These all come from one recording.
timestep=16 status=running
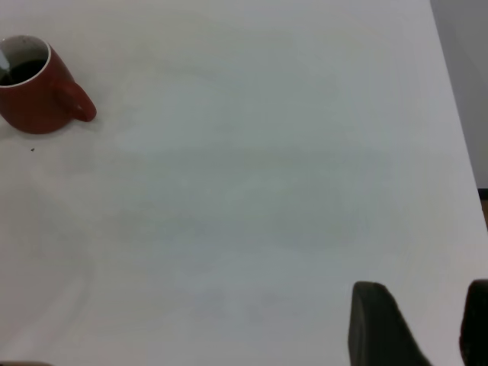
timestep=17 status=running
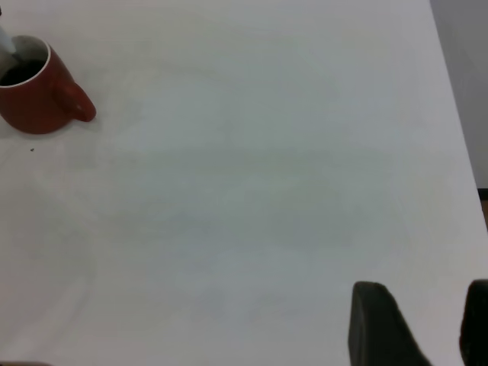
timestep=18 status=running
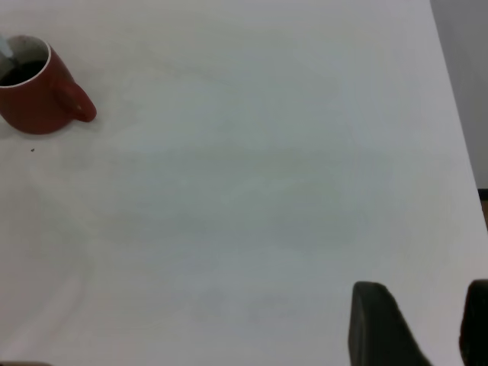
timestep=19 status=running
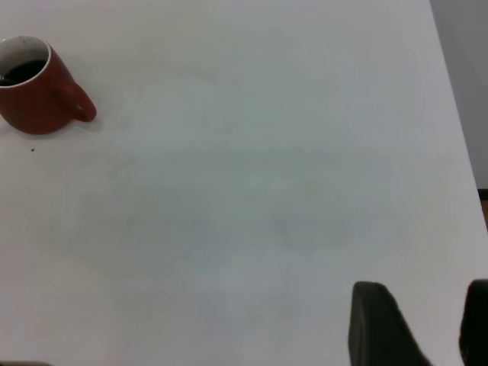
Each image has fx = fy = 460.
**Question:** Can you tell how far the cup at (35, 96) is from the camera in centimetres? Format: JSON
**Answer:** {"result_cm": 52.4}

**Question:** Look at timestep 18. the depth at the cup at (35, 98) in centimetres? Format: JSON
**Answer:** {"result_cm": 52.7}

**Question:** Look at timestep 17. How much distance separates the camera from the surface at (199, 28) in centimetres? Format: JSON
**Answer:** {"result_cm": 67.0}

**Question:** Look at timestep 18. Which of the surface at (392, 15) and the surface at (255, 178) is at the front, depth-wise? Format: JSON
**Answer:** {"result": "surface at (255, 178)"}

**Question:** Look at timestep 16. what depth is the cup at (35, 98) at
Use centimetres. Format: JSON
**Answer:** {"result_cm": 52.7}

